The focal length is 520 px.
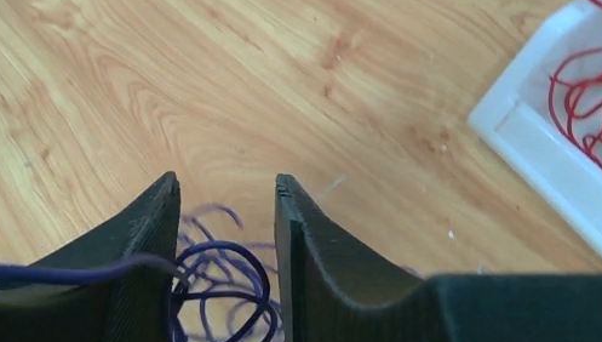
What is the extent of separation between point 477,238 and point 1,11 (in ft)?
1.410

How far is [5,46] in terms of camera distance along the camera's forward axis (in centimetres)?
41.7

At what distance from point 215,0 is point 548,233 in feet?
0.898

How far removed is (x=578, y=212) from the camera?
9.99 inches

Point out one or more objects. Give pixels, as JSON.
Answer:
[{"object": "purple cables", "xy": [231, 318]}]

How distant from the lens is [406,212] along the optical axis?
302 mm

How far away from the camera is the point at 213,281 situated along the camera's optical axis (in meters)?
0.306

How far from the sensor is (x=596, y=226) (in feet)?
0.818

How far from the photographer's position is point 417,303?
0.036 metres

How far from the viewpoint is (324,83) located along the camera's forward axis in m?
0.344

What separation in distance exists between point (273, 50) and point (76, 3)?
0.628 feet

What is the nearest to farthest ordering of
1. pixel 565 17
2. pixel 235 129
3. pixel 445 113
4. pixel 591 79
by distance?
pixel 565 17 → pixel 591 79 → pixel 445 113 → pixel 235 129

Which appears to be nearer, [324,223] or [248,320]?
[324,223]

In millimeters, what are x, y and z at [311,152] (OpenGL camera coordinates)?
(6, 12, -327)

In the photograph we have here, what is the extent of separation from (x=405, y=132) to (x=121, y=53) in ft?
0.730

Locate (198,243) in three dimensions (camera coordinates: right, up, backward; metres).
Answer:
(-0.063, -0.044, -0.319)

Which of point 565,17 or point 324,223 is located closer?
point 324,223

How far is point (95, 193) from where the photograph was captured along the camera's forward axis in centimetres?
34.5
